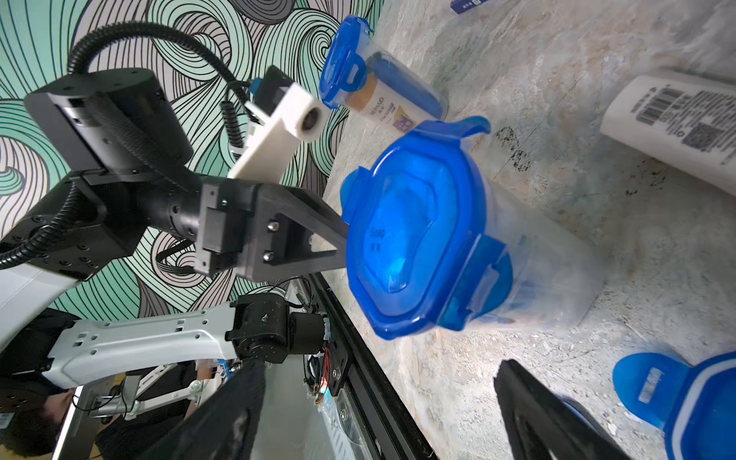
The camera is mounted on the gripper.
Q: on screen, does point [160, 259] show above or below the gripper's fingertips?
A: Above
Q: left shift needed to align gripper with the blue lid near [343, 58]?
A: Yes
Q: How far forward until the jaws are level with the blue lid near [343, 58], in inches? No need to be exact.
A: 9
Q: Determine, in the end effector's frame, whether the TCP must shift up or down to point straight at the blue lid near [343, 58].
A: up
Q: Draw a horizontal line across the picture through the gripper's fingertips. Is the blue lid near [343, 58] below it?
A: No
